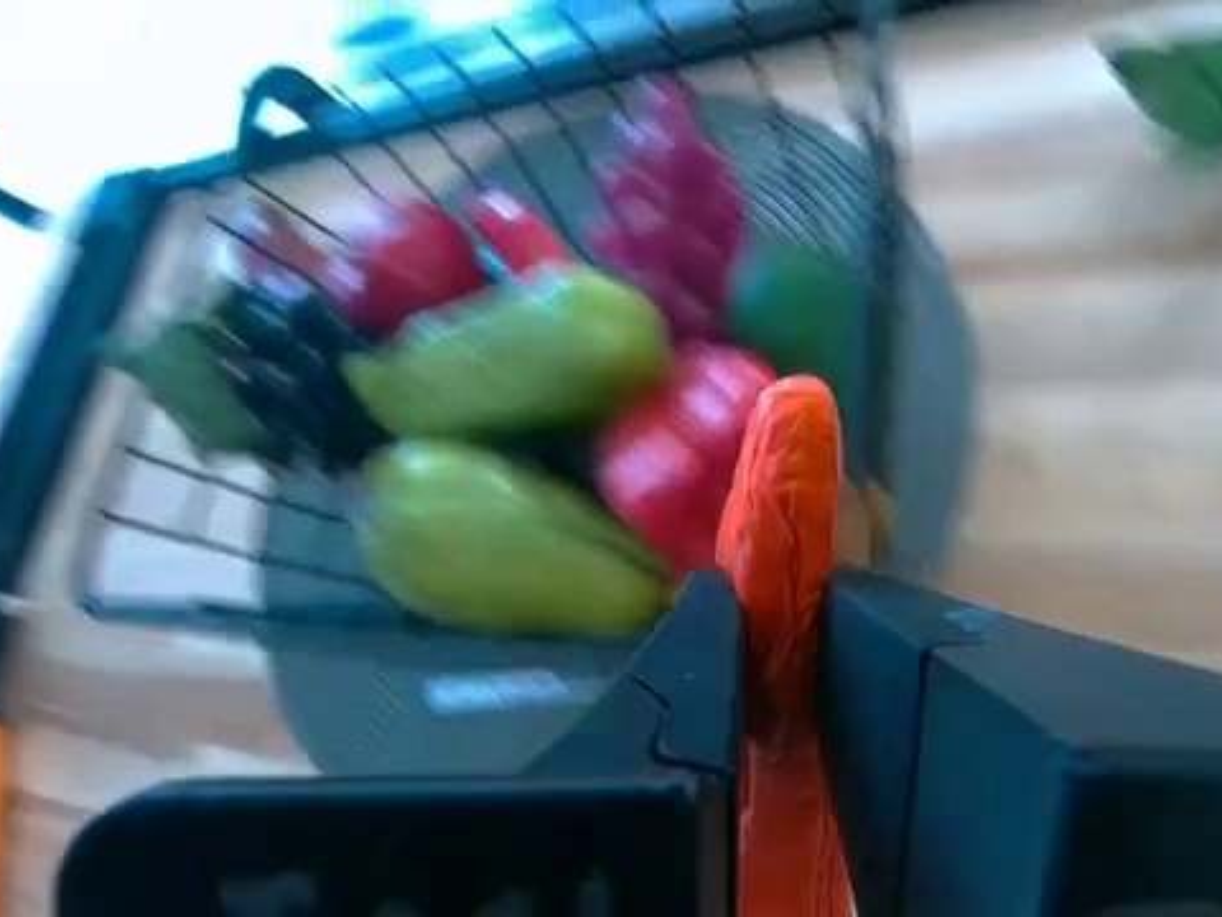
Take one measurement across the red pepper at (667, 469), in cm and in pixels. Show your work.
Real size ≈ 6.2 cm
Opposite edges: (645, 539), (707, 345)
Apparent size = sqrt((707 - 645)^2 + (539 - 345)^2) = 204 px
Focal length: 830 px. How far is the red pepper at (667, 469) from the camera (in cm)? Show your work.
Depth = focal length * real size / apparent size = 830 * 6.2 / 204 = 25.2 cm
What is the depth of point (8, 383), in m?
0.595
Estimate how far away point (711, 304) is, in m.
0.299
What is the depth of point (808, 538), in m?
0.095
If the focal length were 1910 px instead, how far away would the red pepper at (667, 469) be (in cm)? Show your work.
Depth = focal length * real size / apparent size = 1910 * 6.2 / 204 = 58.0 cm
